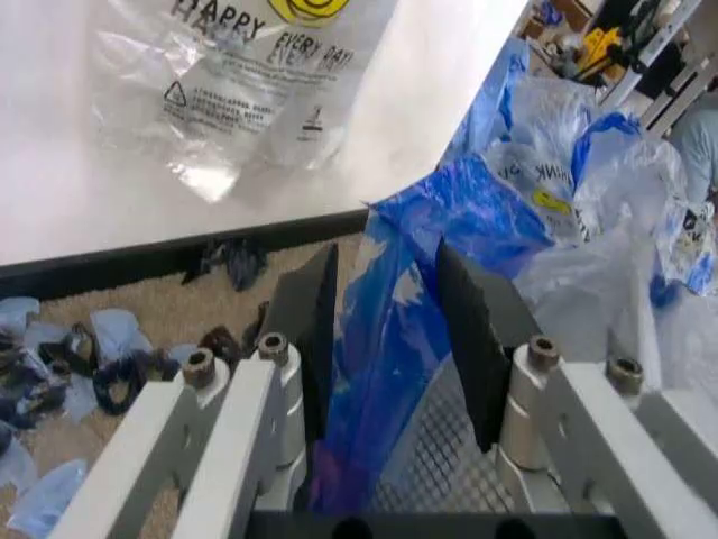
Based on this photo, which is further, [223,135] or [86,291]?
[86,291]

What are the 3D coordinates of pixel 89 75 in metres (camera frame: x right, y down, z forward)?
(-0.213, -0.119, 0.287)

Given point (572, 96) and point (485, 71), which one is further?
point (572, 96)

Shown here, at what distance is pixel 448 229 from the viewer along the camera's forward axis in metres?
0.154

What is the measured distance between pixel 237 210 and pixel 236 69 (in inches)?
9.30

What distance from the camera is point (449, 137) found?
0.811 meters

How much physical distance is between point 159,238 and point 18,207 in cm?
15.0

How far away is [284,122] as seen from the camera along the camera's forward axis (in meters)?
0.405

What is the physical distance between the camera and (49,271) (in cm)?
41.9

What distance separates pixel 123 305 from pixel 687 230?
127.2 centimetres

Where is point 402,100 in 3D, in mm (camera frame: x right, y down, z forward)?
(78, -224, 623)

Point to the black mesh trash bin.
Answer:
(443,460)

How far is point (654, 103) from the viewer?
218.3cm

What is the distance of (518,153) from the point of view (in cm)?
94.6

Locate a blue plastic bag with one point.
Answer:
(387, 337)

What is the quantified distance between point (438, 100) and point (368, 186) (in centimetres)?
18.0

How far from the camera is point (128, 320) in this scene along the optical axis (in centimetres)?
46.0

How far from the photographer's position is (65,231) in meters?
0.407

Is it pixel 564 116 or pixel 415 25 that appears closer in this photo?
pixel 415 25
